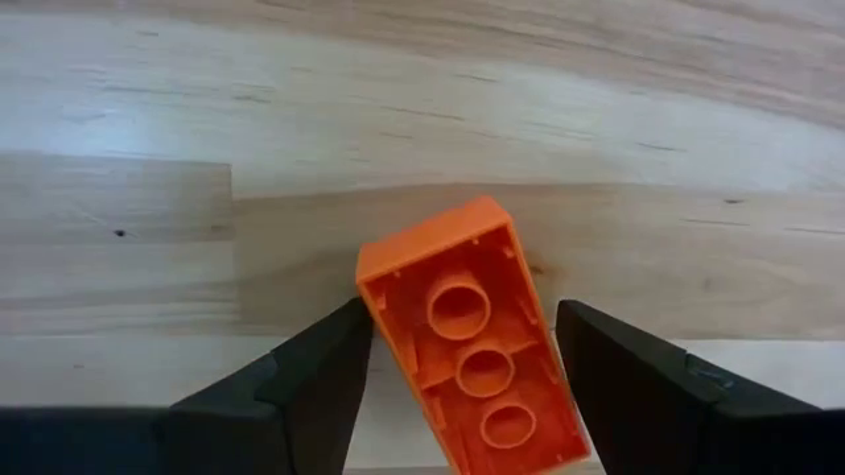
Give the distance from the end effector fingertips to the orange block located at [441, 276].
3cm
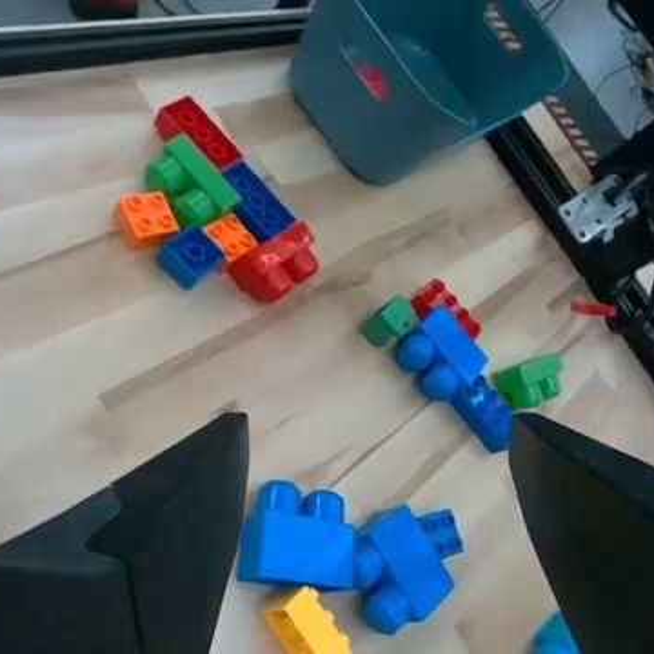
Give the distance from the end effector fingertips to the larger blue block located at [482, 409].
40cm
